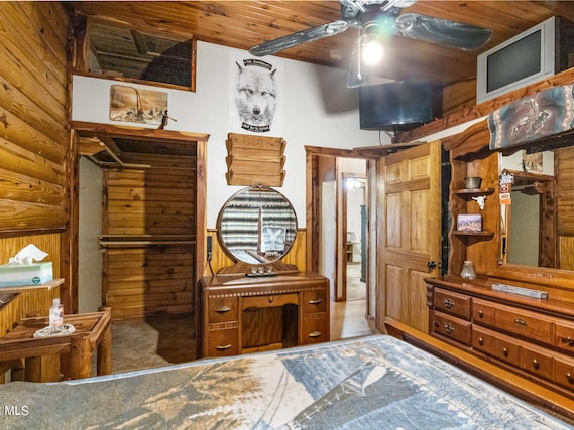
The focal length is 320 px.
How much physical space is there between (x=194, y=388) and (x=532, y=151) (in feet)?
8.59

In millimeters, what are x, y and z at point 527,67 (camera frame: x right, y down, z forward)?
(1877, -1151, 2406)

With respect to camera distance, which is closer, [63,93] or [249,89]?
[63,93]

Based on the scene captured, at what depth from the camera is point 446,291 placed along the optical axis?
8.17 ft

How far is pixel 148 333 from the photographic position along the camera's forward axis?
12.1ft

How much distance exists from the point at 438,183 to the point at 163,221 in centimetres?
358

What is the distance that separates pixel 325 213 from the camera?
5.14 m

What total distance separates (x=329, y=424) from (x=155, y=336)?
3197 millimetres

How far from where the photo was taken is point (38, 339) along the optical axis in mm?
1624

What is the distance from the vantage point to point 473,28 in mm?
1745

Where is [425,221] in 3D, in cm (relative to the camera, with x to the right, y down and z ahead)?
(125, 5, 281)

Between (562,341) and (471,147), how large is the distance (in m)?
1.53

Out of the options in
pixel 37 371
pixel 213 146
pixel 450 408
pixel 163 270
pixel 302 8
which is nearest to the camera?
pixel 450 408

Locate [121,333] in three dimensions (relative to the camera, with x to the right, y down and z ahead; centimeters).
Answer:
(-188, 136, 368)

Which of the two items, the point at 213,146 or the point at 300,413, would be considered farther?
the point at 213,146

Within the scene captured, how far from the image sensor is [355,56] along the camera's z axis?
2.02 metres

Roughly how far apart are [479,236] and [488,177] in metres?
0.49

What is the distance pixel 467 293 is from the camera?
90.1 inches

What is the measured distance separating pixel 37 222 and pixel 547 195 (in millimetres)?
3364

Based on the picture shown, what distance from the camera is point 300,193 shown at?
3.26 metres

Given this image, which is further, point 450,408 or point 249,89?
point 249,89

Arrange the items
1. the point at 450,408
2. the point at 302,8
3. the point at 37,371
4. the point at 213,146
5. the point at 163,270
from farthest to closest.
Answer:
the point at 163,270
the point at 213,146
the point at 302,8
the point at 37,371
the point at 450,408

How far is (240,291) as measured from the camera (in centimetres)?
255
